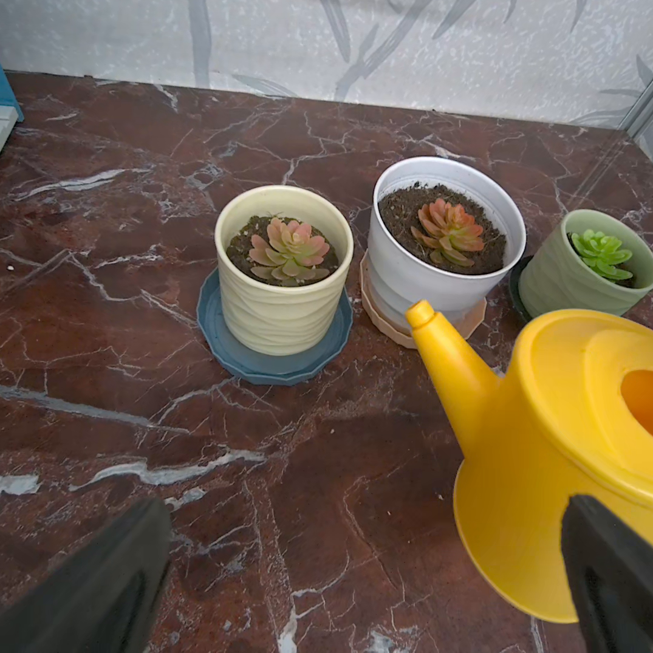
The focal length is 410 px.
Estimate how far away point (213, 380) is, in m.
0.336
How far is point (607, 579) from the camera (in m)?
0.079
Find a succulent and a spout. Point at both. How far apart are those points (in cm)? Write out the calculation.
Succulent: pixel (288, 256), depth ~ 31.5 cm
Spout: pixel (467, 381), depth ~ 21.7 cm
Gap across the image ~ 13.1 cm
Depth gap = 31.5 - 21.7 = 9.8 cm
Straight-line distance = sqrt(gap across the image**2 + depth gap**2) = sqrt(13.1**2 + 9.8**2) = 16.4 cm
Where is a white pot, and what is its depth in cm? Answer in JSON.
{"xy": [276, 317], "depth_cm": 30.5}
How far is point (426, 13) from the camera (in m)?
0.593
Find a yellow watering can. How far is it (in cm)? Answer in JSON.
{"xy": [608, 418], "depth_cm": 15.8}
